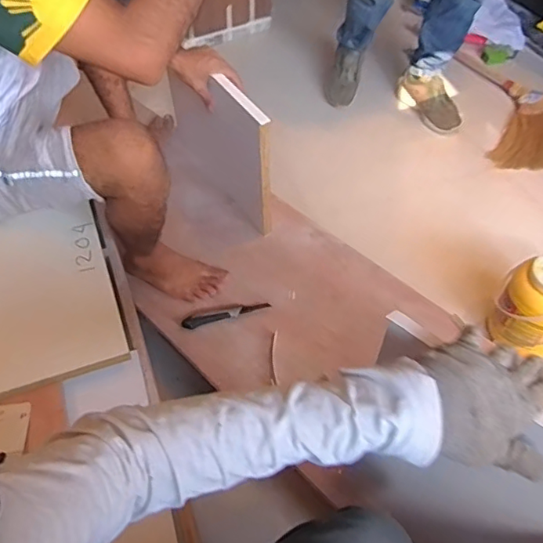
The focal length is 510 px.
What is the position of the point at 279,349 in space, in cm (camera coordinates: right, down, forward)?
(1.4, 16.6, 106.8)

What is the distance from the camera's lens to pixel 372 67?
7.545 ft

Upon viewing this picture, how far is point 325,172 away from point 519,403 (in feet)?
4.207

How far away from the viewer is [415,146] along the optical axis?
1.725 meters

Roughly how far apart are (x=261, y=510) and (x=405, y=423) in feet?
2.080

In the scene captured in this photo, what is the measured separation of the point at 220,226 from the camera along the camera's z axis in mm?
1327

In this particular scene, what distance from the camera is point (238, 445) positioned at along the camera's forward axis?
0.369 meters

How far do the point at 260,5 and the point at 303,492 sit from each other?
73.92 inches

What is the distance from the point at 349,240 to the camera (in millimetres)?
1470

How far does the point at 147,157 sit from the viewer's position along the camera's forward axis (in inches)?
30.73

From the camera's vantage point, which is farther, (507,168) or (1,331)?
(507,168)

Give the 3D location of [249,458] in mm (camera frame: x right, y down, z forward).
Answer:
(-17, 141, 374)

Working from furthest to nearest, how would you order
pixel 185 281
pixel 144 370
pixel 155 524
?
1. pixel 185 281
2. pixel 144 370
3. pixel 155 524

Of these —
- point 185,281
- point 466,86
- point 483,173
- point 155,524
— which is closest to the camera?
point 155,524

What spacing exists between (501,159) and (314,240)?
0.734 metres

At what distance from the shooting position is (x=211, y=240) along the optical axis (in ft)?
4.256

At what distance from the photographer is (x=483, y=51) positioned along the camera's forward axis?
6.600 feet

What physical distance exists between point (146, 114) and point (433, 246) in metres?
0.899

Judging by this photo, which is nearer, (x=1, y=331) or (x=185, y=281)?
(x=1, y=331)

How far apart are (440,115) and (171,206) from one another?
94.2 centimetres

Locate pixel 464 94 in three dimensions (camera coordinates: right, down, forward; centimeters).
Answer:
(65.5, -60.1, 190.1)

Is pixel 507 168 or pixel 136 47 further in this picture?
pixel 507 168

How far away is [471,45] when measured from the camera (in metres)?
2.043
